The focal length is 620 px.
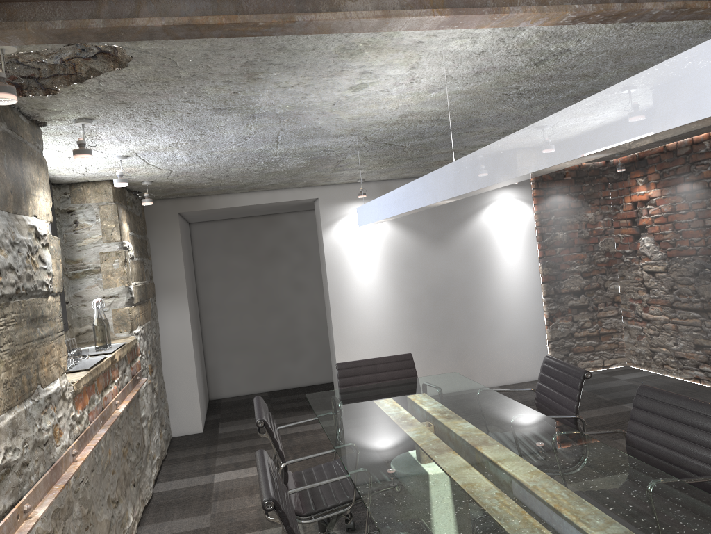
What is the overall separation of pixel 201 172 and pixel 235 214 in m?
2.28

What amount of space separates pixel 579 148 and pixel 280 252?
599cm

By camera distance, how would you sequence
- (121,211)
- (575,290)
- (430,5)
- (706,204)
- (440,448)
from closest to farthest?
(430,5) < (440,448) < (706,204) < (121,211) < (575,290)

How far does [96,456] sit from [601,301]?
413 centimetres

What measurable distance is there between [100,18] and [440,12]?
84cm

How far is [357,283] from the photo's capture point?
5.90 metres

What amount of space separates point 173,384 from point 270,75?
4.01 metres

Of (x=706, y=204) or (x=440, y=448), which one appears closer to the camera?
(x=440, y=448)

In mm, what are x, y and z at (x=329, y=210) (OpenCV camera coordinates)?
(-247, -537, 5845)

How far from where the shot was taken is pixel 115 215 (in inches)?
164

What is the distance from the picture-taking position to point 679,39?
2.33m

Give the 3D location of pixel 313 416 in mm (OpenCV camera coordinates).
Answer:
(-395, 1399, 5785)

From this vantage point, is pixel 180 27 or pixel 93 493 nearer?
pixel 180 27

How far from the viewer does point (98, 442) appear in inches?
105

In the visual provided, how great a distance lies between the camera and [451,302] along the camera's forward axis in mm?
6081

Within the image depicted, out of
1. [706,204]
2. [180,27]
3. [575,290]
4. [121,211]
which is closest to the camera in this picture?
[180,27]

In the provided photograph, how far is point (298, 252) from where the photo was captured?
7.16 m

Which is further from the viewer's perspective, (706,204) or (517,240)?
(517,240)

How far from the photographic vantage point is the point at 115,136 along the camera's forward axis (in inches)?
115

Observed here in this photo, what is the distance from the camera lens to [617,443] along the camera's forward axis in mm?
4203

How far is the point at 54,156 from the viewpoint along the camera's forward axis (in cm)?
323

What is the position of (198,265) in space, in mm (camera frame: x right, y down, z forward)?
(-1772, -12, 6937)

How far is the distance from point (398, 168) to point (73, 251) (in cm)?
261
